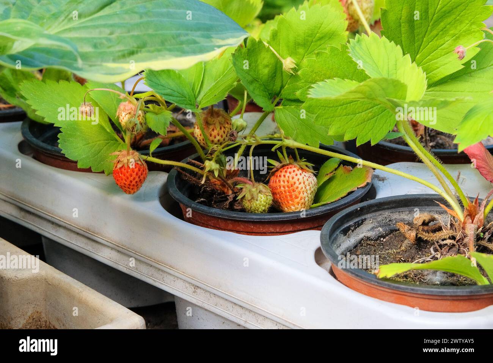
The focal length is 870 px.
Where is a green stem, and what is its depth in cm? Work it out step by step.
Position in the image: (369, 165)
Opposite edges: (256, 141), (461, 209)
Span in pixels = √((461 − 256)² + (209 − 141)²) = 216 px
True span ≈ 12.6 cm
Distance = focal length × true span ÷ span in pixels = 870 × 12.6 ÷ 216 = 50.8 cm
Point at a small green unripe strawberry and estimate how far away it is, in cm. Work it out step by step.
Position in the image: (256, 197)
Opposite edges: (237, 185), (270, 207)
Span in pixels = √((270 − 237)² + (207 − 185)²) = 40 px
True span ≈ 2.4 cm
Distance = focal length × true span ÷ span in pixels = 870 × 2.4 ÷ 40 = 52.2 cm
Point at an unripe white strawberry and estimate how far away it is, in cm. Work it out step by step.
Position in the image: (213, 127)
Opposite edges: (200, 143), (226, 112)
Span in pixels = √((226 − 200)² + (143 − 112)²) = 40 px
True span ≈ 2.7 cm
Distance = focal length × true span ÷ span in pixels = 870 × 2.7 ÷ 40 = 58.7 cm
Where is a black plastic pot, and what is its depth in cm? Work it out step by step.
Position in the image: (259, 218)
Opposite edges: (180, 205), (369, 189)
Span in pixels = √((369 − 180)² + (205 − 189)²) = 190 px
True span ≈ 11.8 cm
Distance = focal length × true span ÷ span in pixels = 870 × 11.8 ÷ 190 = 54.0 cm
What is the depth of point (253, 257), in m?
0.511
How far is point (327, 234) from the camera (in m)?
0.500
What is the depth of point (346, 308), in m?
0.468
